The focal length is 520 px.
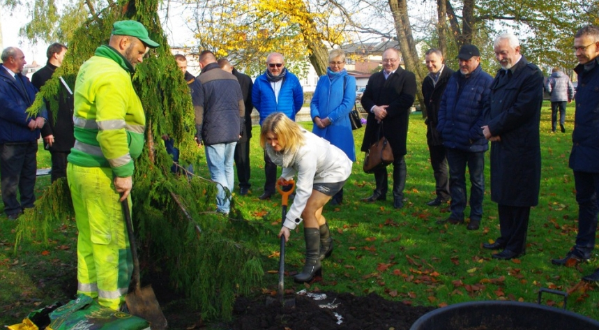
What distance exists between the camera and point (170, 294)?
503 cm

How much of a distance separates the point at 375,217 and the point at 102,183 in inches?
169

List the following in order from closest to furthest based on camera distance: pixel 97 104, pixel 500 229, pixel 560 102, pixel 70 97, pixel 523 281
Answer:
1. pixel 97 104
2. pixel 523 281
3. pixel 500 229
4. pixel 70 97
5. pixel 560 102

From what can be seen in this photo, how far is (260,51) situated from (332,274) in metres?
15.3

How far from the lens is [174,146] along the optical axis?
16.4ft

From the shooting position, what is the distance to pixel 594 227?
17.2 feet

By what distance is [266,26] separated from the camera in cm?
1928

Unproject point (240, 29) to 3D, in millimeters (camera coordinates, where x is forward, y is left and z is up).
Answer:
(19205, 2131, 4939)

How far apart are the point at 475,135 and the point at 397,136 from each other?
1.55 m

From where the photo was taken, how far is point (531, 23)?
71.2 feet

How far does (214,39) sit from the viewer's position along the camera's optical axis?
19460 millimetres

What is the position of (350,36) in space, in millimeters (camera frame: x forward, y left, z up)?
(20585, -2017, 5067)

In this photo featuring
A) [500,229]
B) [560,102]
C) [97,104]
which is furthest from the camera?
[560,102]

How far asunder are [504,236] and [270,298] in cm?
286

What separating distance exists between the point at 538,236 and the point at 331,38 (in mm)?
14299

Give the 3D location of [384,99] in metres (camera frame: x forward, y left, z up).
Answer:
(7.96, -1.31, 1.01)

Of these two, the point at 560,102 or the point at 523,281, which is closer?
the point at 523,281

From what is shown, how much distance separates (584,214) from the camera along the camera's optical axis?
17.2 ft

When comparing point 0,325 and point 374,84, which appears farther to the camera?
point 374,84

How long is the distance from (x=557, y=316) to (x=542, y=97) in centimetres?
335

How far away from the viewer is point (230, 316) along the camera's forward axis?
13.8 ft

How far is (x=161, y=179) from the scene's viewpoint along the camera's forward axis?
4717mm

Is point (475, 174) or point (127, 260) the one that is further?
point (475, 174)
